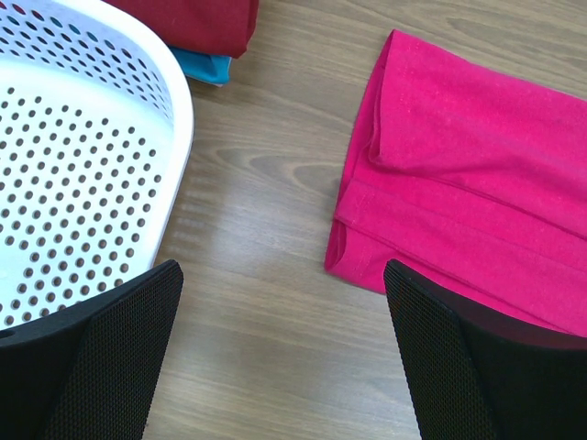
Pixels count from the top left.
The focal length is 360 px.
| camera-to-teal shirt at (204, 64) distance | 0.252 metres |
| distance camera to the spot at pixel (453, 272) | 0.289 metres |
| estimated depth of the spot at pixel (35, 353) | 0.067 metres |
